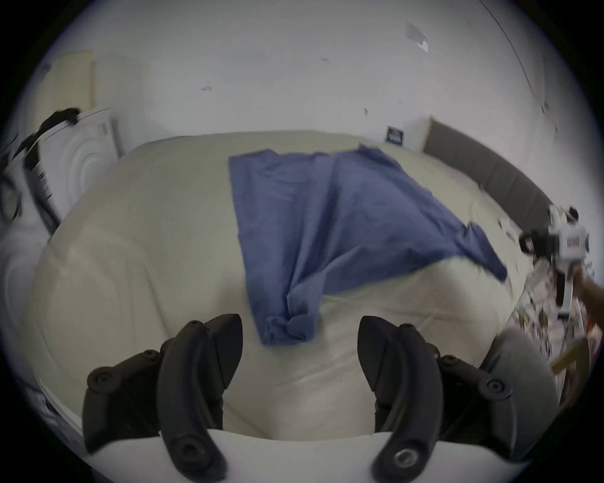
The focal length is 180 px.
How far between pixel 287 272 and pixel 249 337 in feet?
0.288

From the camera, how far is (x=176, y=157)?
44.1 cm

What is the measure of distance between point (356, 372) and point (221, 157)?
553 millimetres

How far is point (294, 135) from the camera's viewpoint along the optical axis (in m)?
0.699

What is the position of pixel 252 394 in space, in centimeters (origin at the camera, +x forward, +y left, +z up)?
(11.7, 4.5, -13.6)

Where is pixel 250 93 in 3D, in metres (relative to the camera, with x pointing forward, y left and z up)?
(0.713, 0.278, 0.796)

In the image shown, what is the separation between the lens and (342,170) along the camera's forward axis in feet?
1.331

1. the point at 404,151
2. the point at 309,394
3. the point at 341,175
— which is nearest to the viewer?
the point at 309,394

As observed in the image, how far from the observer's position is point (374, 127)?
100.7 centimetres

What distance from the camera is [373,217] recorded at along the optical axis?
11.94 inches

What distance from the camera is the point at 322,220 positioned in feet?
0.913

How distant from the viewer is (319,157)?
0.465 metres

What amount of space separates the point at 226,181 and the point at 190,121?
80.2 centimetres

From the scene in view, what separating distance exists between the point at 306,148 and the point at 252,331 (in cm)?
57.4

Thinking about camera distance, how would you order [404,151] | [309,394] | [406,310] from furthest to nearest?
[404,151] > [406,310] > [309,394]

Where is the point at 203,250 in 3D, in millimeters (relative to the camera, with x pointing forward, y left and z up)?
(217, 134, -11)

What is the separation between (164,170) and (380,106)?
126.9 centimetres

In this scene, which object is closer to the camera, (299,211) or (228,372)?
(228,372)

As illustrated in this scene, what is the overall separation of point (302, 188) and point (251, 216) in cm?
12.5

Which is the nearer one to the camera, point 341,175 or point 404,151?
point 341,175

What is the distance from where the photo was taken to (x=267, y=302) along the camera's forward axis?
0.182 metres

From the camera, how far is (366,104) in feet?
2.902

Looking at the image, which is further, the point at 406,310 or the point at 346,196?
the point at 346,196
